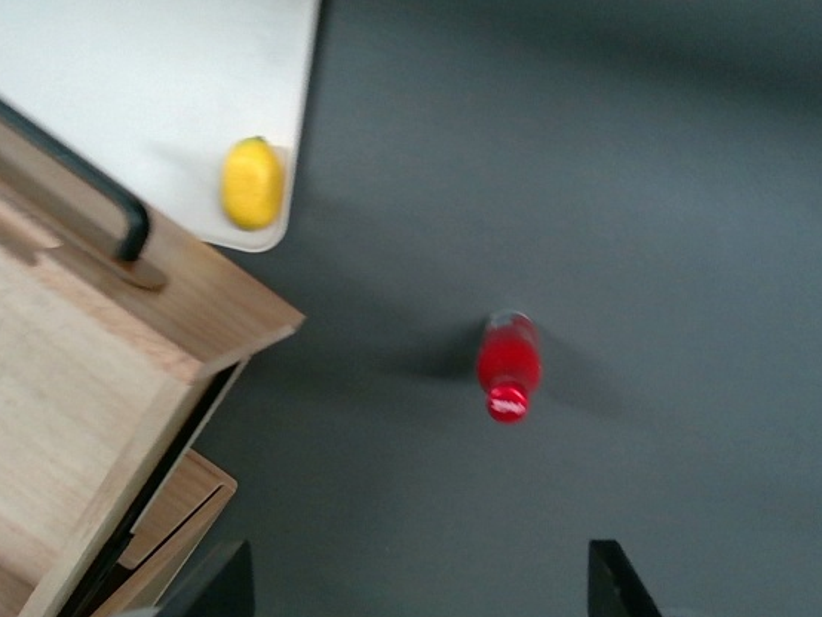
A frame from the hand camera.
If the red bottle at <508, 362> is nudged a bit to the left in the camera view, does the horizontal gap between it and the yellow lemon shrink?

Yes.

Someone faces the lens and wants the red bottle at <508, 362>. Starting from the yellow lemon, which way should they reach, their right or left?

Left.

